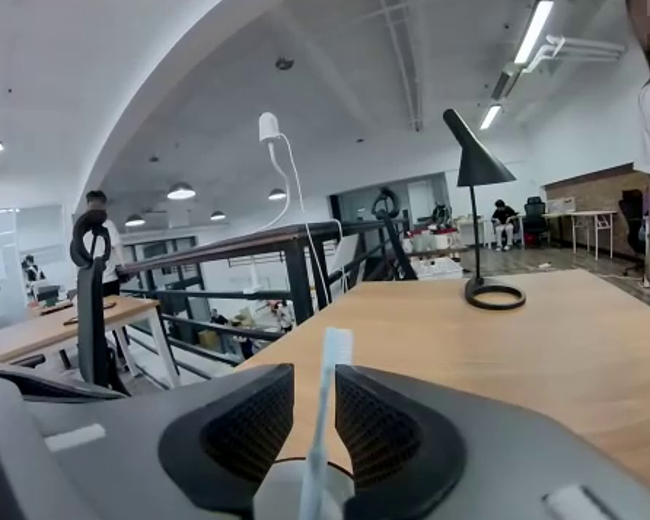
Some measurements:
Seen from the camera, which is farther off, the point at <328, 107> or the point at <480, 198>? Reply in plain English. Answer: Depth comparison of the point at <328, 107> and the point at <480, 198>: the farther is the point at <480, 198>.
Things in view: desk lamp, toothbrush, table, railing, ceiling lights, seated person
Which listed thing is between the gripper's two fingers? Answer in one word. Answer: Toothbrush
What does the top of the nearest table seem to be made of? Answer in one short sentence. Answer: It seems to be made of light-coloured wood or a wood-look laminate.
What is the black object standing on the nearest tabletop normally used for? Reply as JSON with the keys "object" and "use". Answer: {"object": "desk lamp", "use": "lighting a work surface"}
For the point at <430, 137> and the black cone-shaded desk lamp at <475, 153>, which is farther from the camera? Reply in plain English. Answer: Between the point at <430, 137> and the black cone-shaded desk lamp at <475, 153>, the object deeper in the scene is the point at <430, 137>.
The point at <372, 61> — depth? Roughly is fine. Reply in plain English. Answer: The distance between the lens and the point at <372, 61> is 258 centimeters.
